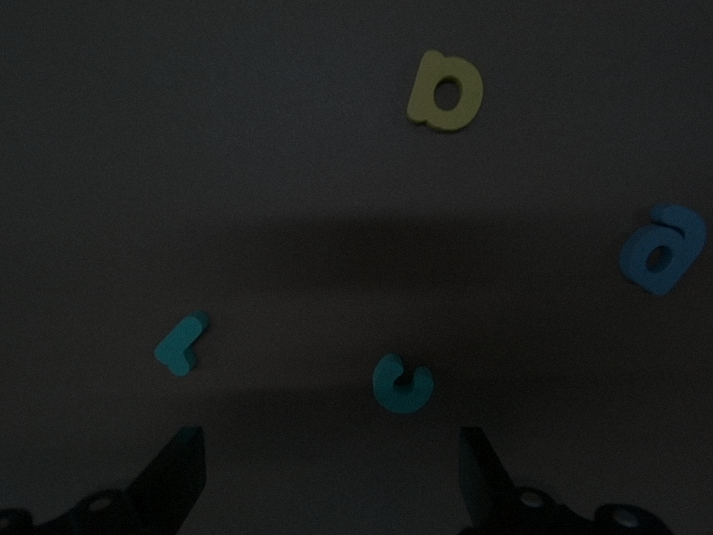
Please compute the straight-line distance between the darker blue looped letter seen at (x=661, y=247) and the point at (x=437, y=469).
13.5 cm

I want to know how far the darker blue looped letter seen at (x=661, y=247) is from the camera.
17.2 cm

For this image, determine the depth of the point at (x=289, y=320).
18.1 cm

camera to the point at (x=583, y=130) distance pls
16.2 cm

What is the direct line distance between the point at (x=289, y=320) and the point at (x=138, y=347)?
6.6 cm

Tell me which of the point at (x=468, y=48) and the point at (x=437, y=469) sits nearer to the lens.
the point at (x=468, y=48)

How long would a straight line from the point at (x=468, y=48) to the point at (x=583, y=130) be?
5.3 cm

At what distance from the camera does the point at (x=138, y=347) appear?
18.4 cm

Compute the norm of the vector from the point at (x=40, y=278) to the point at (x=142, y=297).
4.2 cm

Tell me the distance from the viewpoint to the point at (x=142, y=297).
17.8 cm

